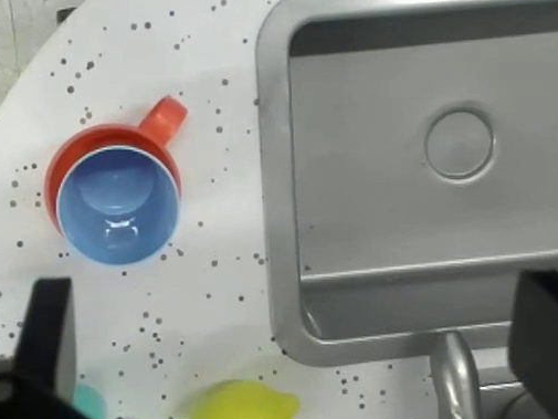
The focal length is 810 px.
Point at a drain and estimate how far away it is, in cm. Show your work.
Pixel: (459, 133)
Edges: (459, 110), (459, 179)
Size in pixels = 179 - 110 = 69 px
Real size ≈ 3.9 cm
Distance from the camera = focal length · real size / size in pixels = 810 · 3.9 / 69 = 45.8 cm
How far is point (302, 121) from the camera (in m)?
0.43
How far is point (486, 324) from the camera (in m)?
0.40
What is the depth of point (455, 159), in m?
0.45
